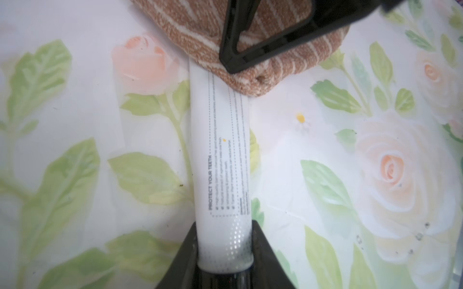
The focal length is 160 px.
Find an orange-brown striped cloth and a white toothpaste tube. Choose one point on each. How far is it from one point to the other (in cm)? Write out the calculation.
Orange-brown striped cloth: at (190, 20), depth ≈ 11.5 cm
White toothpaste tube: at (219, 154), depth ≈ 9.9 cm
Gap across the image ≈ 9.0 cm
Depth gap = 11.5 - 9.9 = 1.6 cm
Straight-line distance = √(gap across the image² + depth gap²) = √(9.0² + 1.6²) = 9.1 cm
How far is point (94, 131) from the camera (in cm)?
9.7
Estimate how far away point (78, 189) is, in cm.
8.9
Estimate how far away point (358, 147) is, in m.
0.140
